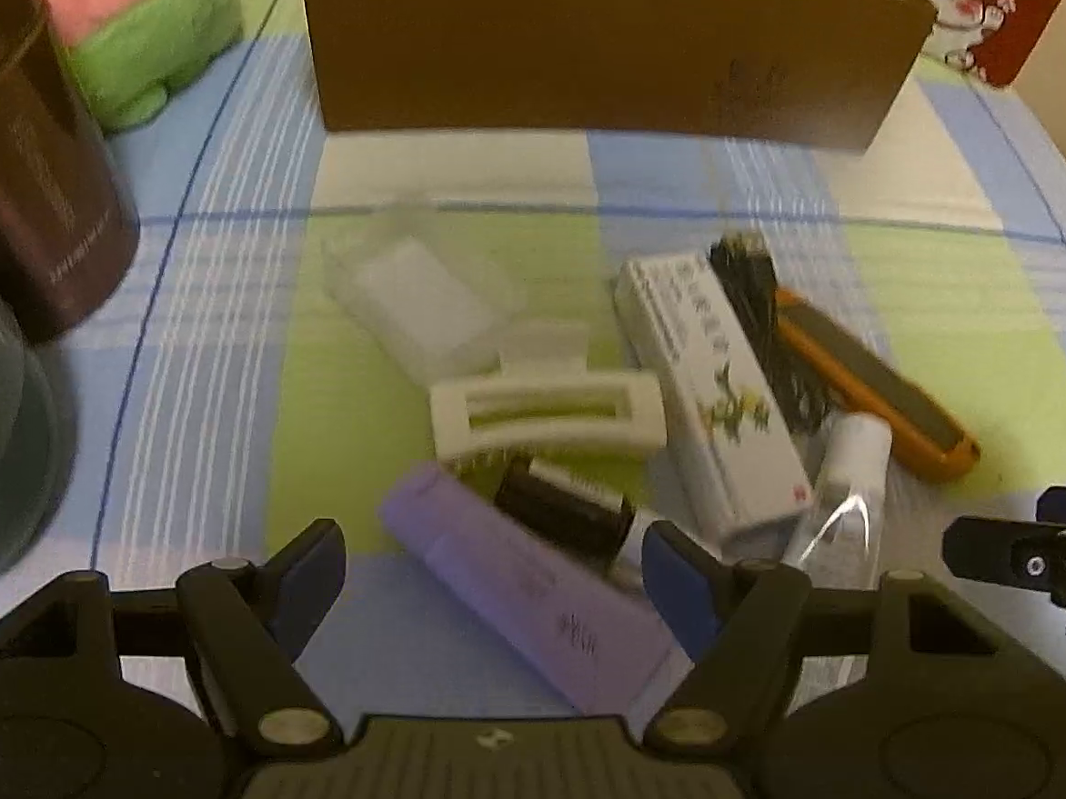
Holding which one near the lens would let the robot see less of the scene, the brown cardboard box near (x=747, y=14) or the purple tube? the brown cardboard box
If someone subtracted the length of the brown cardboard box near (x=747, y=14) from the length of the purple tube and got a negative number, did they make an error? no
